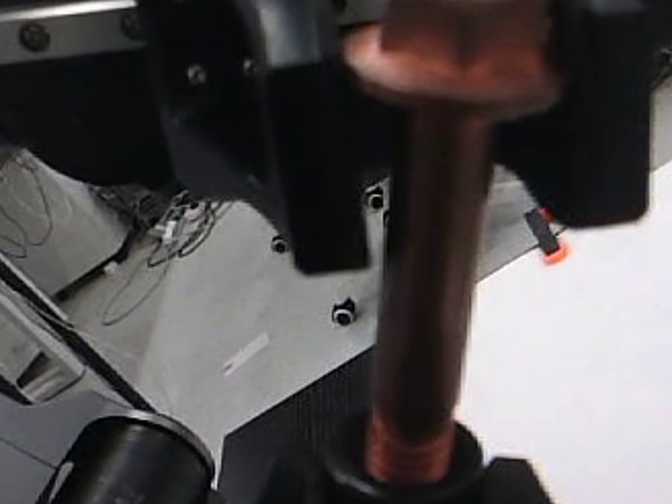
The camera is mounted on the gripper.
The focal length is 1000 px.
**Can you tell how far the copper-coloured hex-head bolt located at column 418, row 255 is from the camera? Reply in plain English.**
The depth of the copper-coloured hex-head bolt located at column 418, row 255 is 3.5 inches.

**What depth does the camera see the spot at pixel column 216, row 265 at? Reply in plain English.**
The camera is separated from the spot at pixel column 216, row 265 by 136.1 inches.

**Farther one, the spot at pixel column 486, row 48 or the spot at pixel column 72, row 279? Reply in plain English.**
Of the spot at pixel column 486, row 48 and the spot at pixel column 72, row 279, the more distant from the viewpoint is the spot at pixel column 72, row 279.

**How much distance separates the camera from the spot at pixel column 416, row 289? Reply in plain English.**
Measured from the camera, the spot at pixel column 416, row 289 is 3.6 inches away.

**What distance is there between the copper-coloured hex-head bolt located at column 418, row 255 and the spot at pixel column 441, row 330? Reply in plain English.**
The spot at pixel column 441, row 330 lies at a distance from the copper-coloured hex-head bolt located at column 418, row 255 of about 0.3 inches.

**i need the depth for the spot at pixel column 386, row 337
Reply in plain English.**
The range from the camera to the spot at pixel column 386, row 337 is 3.8 inches.

